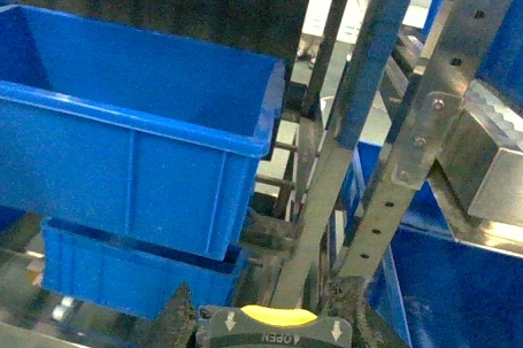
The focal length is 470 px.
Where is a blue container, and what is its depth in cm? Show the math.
Pixel: (124, 275)
Edges: (46, 260), (234, 288)
Size in pixels = sqrt((234 - 46)^2 + (288 - 260)^2) = 190 px
Real size: about 38.9 cm
Depth = focal length * real size / size in pixels = 470 * 38.9 / 190 = 96.2 cm
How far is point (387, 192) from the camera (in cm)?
61.4
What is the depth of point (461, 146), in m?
0.505
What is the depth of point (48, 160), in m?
0.517
